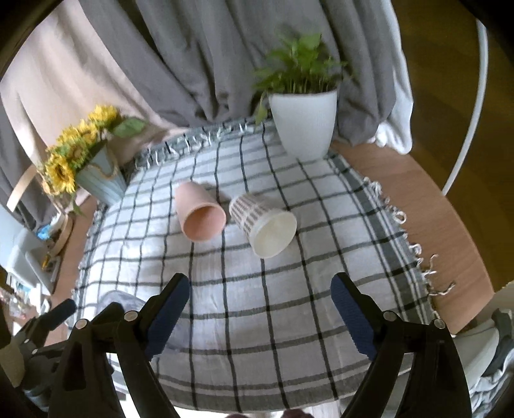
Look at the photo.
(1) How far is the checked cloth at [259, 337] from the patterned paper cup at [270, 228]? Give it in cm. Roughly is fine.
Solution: 15
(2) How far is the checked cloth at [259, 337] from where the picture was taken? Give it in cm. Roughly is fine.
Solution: 22
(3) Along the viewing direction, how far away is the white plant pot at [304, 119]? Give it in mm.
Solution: 329
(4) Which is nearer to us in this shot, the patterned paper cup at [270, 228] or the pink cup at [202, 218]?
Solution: patterned paper cup
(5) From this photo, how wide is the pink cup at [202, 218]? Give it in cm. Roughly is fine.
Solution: 6
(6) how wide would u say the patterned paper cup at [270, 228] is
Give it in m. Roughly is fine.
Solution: 0.06
